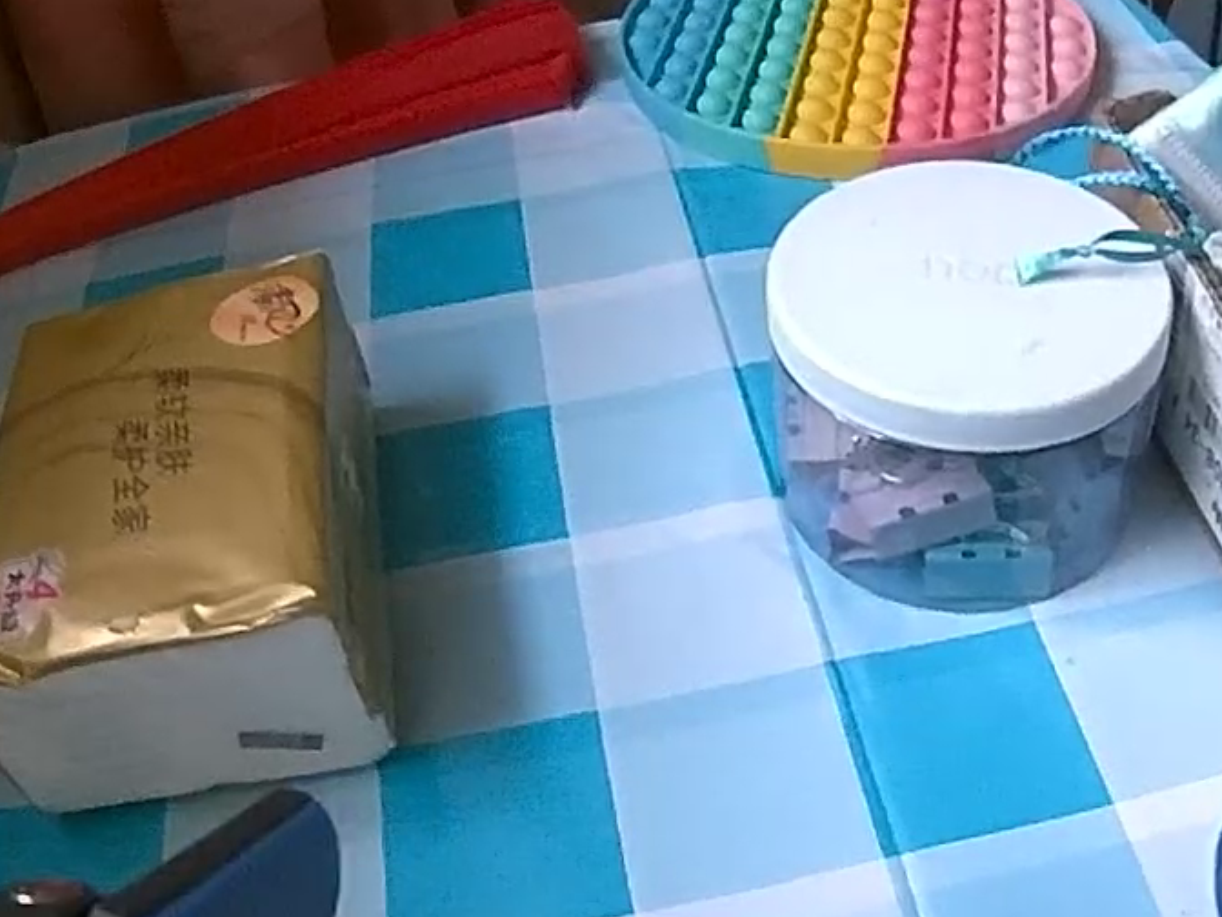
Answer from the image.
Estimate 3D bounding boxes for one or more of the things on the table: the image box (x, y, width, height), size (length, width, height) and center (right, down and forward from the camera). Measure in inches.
1. clear plastic jar: [766, 162, 407, 448], [3.6, 3.5, 2.8], [3.5, -0.7, 13.3] in

